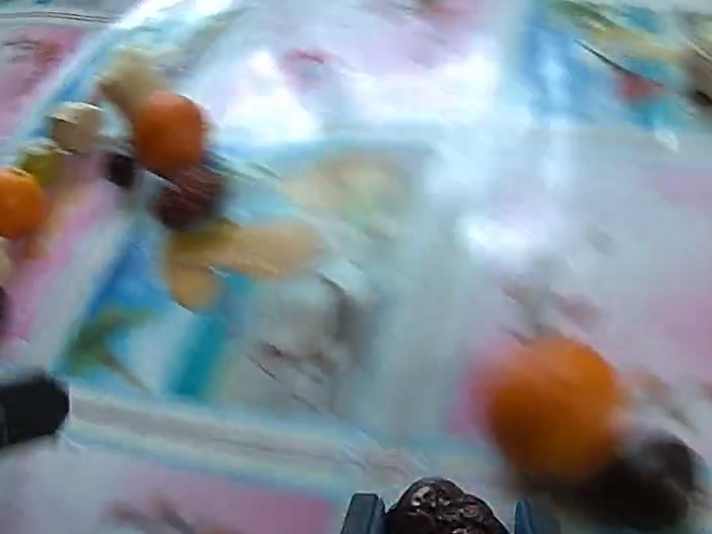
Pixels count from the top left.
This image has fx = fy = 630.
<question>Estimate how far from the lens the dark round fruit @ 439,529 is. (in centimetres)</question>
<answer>11.5</answer>
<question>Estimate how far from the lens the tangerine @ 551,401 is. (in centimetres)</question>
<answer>14.5</answer>
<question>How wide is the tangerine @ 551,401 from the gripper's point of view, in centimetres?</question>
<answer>3.4</answer>
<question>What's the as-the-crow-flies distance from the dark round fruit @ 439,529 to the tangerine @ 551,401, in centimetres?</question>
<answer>4.5</answer>
